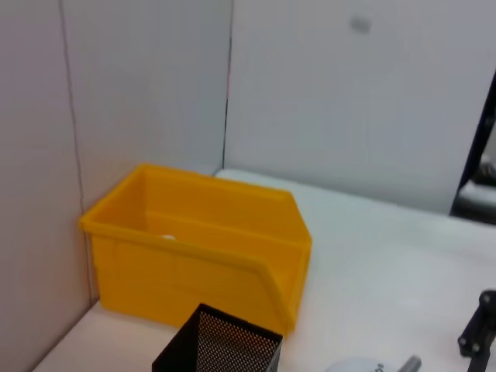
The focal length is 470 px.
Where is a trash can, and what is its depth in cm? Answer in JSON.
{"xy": [194, 256], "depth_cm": 43.7}
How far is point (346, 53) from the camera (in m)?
0.729
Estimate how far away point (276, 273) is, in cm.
56.2
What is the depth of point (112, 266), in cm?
47.4
